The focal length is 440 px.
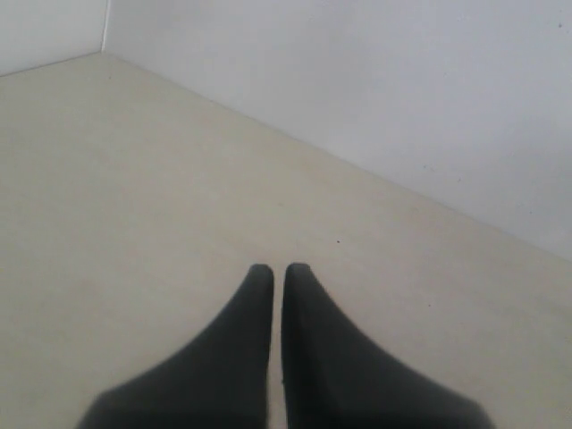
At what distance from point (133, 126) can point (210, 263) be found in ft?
0.783

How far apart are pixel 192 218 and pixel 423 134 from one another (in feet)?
1.137

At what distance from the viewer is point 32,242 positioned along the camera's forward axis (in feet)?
1.095

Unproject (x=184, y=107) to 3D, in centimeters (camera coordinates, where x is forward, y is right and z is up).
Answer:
(61.9, -14.0, 12.2)

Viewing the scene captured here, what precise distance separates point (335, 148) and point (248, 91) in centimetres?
15.2

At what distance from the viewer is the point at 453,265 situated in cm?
49.8

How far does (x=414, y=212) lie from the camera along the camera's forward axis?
1.892ft

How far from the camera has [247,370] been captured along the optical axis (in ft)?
0.214

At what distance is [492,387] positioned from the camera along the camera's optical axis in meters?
0.361

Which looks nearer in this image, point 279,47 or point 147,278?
point 147,278

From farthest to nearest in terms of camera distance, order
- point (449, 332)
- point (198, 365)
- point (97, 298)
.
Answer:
point (449, 332), point (97, 298), point (198, 365)

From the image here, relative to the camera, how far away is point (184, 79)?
2.148 ft

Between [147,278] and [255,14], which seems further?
[255,14]

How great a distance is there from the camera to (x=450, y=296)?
44.7cm

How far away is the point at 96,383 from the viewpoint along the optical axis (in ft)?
0.859

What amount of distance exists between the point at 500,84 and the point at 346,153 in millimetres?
214

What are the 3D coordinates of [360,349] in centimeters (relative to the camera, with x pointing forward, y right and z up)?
(7.5, 1.3, -2.6)

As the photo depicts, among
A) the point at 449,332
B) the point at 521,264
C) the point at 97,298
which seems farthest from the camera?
the point at 521,264

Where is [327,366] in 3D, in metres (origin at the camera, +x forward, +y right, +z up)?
(0.067, 0.007, -0.026)

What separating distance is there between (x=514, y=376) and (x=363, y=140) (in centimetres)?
34.9

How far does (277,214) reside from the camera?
1.546ft

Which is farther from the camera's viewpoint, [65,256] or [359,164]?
[359,164]

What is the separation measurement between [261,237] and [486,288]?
0.836 feet
